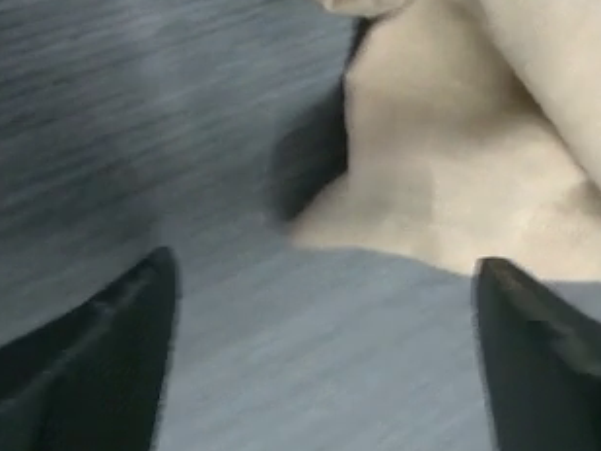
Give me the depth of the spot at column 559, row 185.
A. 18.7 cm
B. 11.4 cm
A.
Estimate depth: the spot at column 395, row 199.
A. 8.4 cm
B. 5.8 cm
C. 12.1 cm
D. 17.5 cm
D.
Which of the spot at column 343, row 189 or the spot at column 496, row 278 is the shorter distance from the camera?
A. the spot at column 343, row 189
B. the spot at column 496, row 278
B.
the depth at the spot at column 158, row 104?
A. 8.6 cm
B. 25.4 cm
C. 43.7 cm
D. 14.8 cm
D.
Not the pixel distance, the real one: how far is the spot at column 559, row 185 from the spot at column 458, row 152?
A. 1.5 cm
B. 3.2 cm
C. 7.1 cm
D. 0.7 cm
B.
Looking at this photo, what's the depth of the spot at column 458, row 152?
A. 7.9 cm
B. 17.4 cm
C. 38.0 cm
B.
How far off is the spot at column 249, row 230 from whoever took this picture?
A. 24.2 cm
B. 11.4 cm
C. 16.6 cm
C.
